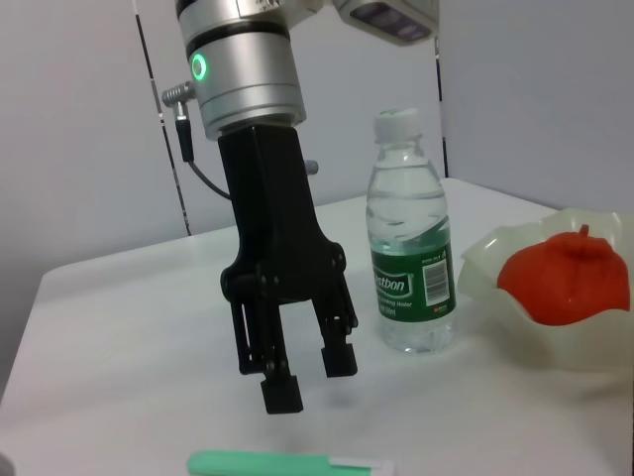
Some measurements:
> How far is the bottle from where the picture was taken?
0.414 m
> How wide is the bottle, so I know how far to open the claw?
0.057 m
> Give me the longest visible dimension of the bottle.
0.180 m
